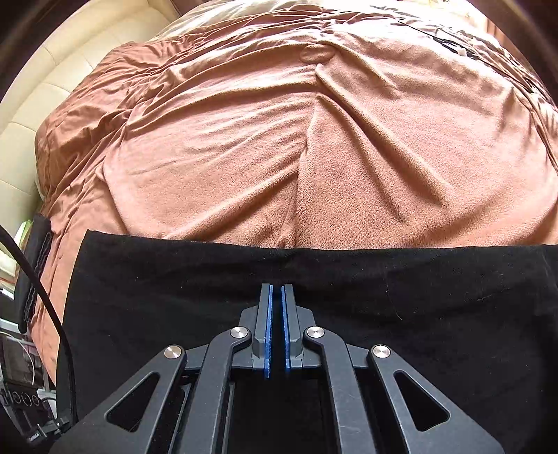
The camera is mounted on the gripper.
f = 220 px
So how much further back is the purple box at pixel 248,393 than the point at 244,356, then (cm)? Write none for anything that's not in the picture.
none
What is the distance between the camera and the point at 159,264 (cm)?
15.5 centimetres.
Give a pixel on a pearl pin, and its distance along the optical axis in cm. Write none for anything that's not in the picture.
none
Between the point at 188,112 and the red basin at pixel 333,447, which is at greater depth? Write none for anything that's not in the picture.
none
